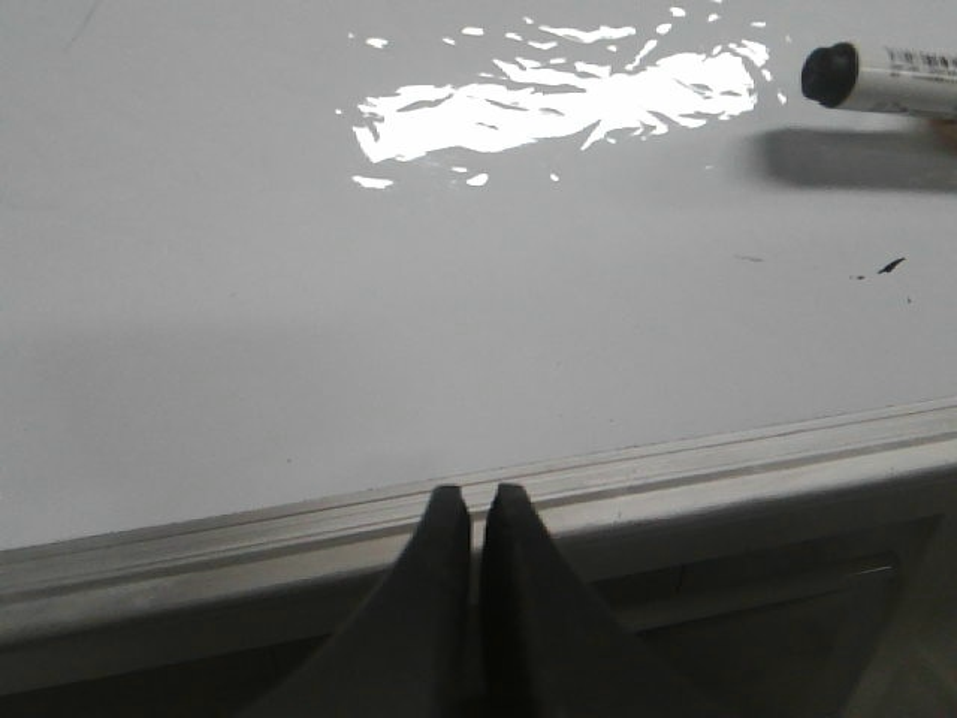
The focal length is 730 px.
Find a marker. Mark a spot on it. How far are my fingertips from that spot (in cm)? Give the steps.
Where the fingertips would meet: at (477, 539), depth: about 11.6 cm
Marker: at (882, 78), depth: about 19.2 cm
Ahead = object depth - fingertip depth = 19.2 - 11.6 = 7.6 cm
Right of the fingertips: about 10.4 cm
Down from the fingertips: about -9.8 cm
Distance = sqrt(ahead^2 + right^2 + down^2) = sqrt(7.6^2 + 10.4^2 + (-9.8)^2) = 16.2 cm
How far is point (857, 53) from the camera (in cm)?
19.0
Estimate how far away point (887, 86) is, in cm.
19.3
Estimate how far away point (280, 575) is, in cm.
14.9
